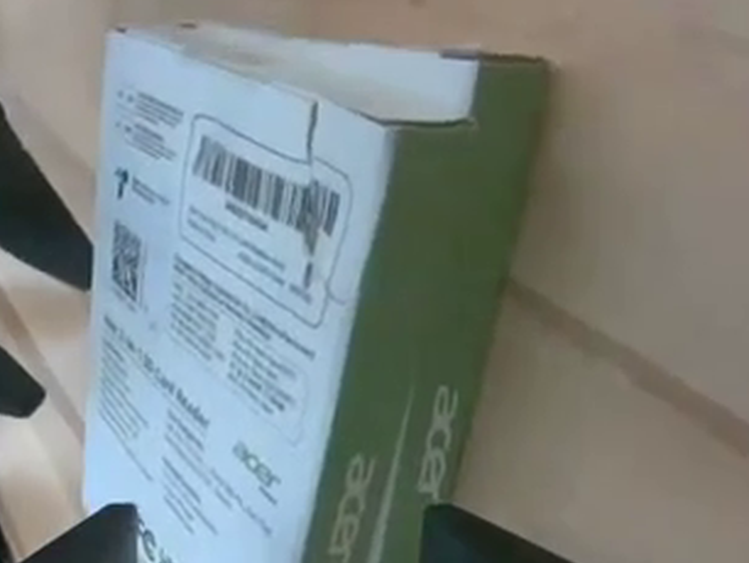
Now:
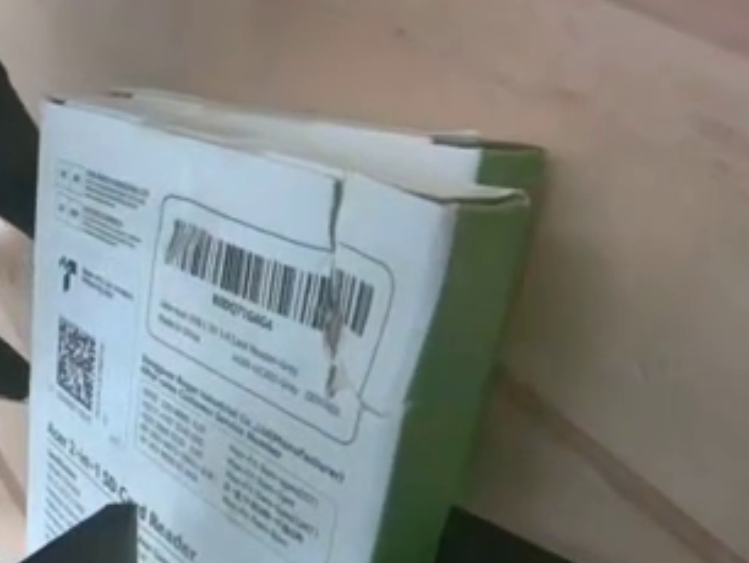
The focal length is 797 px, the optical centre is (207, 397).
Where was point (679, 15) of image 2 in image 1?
out of view
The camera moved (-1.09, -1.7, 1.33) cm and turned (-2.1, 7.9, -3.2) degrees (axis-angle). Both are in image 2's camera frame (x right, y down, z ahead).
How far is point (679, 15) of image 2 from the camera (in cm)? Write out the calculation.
Same point in image 1: out of view, so can't triangulate
Depth by eye: about 7.6 cm
